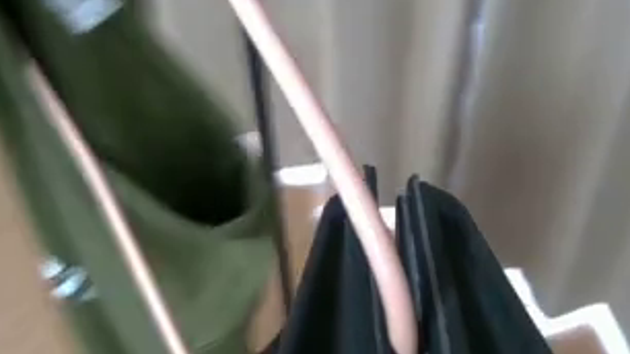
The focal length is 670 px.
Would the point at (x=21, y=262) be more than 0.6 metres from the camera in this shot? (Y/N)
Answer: Y
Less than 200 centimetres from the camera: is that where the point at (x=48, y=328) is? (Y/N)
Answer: Y
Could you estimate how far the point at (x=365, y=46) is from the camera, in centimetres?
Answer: The distance from the camera to the point at (x=365, y=46) is 91.6 centimetres.
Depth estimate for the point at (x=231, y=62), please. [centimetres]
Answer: From the viewpoint of this photo, the point at (x=231, y=62) is 115.8 centimetres away.
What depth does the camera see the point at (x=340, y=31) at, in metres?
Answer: The point at (x=340, y=31) sits 0.949 metres from the camera.
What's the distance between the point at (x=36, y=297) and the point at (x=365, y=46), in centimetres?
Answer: In the real scene, the point at (x=36, y=297) and the point at (x=365, y=46) are separated by 79.6 centimetres, point to point.
